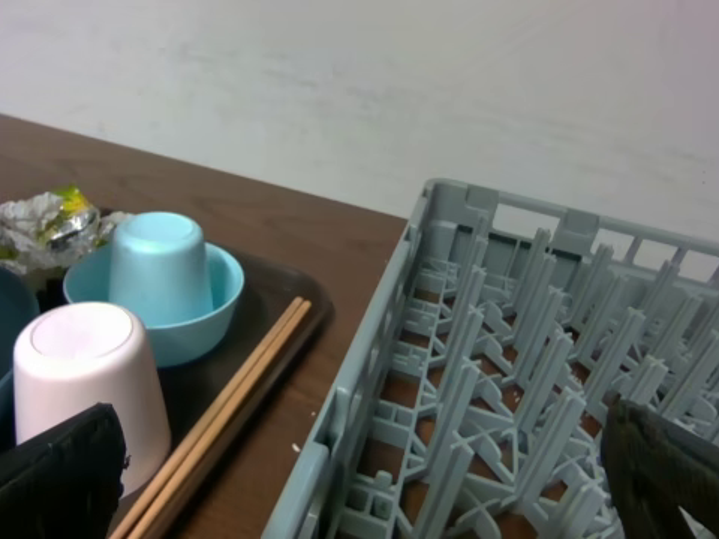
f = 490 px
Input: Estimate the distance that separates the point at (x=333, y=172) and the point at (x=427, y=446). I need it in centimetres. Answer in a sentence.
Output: As the crow flies, the point at (x=333, y=172) to the point at (x=427, y=446) is 40.9 cm.
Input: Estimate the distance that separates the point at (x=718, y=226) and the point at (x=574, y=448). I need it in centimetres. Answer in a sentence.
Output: As the crow flies, the point at (x=718, y=226) to the point at (x=574, y=448) is 37.2 cm.
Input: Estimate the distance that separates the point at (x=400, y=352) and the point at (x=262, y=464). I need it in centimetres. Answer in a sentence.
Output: As the crow flies, the point at (x=400, y=352) to the point at (x=262, y=464) is 13.8 cm.
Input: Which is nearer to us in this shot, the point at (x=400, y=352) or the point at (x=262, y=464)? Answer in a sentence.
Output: Between the point at (x=400, y=352) and the point at (x=262, y=464), the one closer to the camera is the point at (x=262, y=464).
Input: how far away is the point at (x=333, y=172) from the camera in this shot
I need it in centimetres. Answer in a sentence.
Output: Along the camera's viewing axis, the point at (x=333, y=172) is 62.8 cm out.
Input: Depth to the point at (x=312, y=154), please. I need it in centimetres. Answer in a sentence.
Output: Along the camera's viewing axis, the point at (x=312, y=154) is 62.5 cm out.
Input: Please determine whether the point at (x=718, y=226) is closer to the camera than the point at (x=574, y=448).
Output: no
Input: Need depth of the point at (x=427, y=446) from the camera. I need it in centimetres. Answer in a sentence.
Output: The picture puts the point at (x=427, y=446) at a depth of 30.2 cm.
